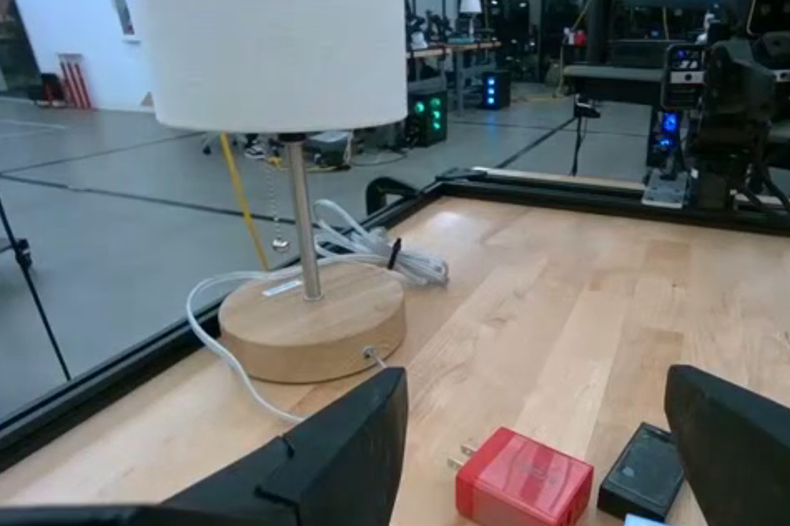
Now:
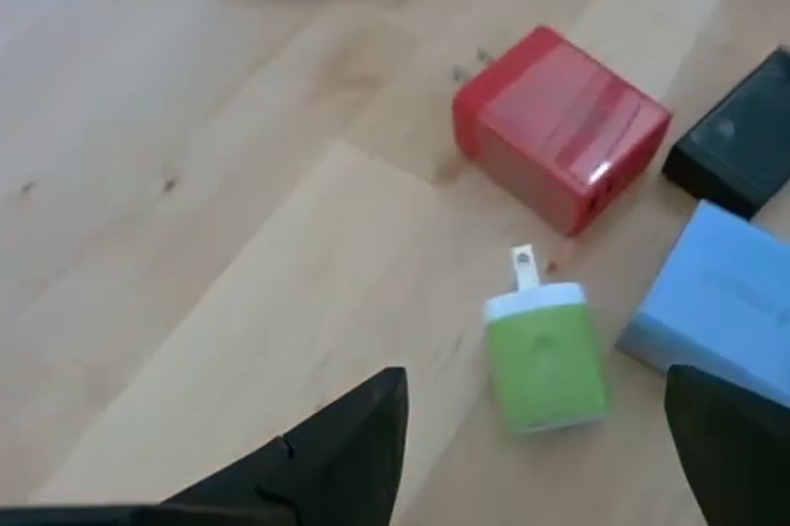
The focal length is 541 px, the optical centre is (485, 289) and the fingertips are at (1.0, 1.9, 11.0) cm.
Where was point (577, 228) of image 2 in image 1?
out of view
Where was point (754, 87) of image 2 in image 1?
[636, 445]
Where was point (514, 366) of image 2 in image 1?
out of view
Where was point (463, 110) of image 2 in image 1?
[462, 483]
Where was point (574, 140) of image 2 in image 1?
[538, 490]
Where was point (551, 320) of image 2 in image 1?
out of view
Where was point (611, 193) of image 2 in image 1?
[569, 525]
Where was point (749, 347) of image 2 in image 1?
out of view
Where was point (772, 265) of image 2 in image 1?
out of view
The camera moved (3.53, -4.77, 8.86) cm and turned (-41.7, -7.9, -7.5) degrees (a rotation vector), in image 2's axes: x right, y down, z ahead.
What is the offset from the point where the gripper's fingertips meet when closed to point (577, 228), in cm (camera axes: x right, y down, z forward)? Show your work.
In image 1: out of view, so can't triangulate
Depth ≈ 17.4 cm
Right of the camera = (x - centre x) × depth / focal length = (577 - 485) × 17.4 / 541 = 3.0 cm
Down from the camera = (y - centre y) × depth / focal length = (228 - 289) × 17.4 / 541 = -2.0 cm
Offset = (right, down, depth) - fingertips = (3.0, -2.0, 17.4) - (1.0, 1.9, 11.0) = (2.0, -3.9, 6.4) cm
Would closing now pinch that exact spot? no
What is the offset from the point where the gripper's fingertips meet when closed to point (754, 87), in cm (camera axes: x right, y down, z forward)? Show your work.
In image 1: (636, 445)
Lens distortion: small, but there's too little parallax to triangulate reliably
Depth ≈ 18.3 cm
Right of the camera = (x - centre x) × depth / focal length = (754 - 485) × 18.3 / 541 = 9.1 cm
Down from the camera = (y - centre y) × depth / focal length = (87 - 289) × 18.3 / 541 = -6.8 cm
Offset = (right, down, depth) - fingertips = (9.1, -6.8, 18.3) - (1.0, 1.9, 11.0) = (8.1, -8.7, 7.3) cm
Would closing now pinch that exact spot? no
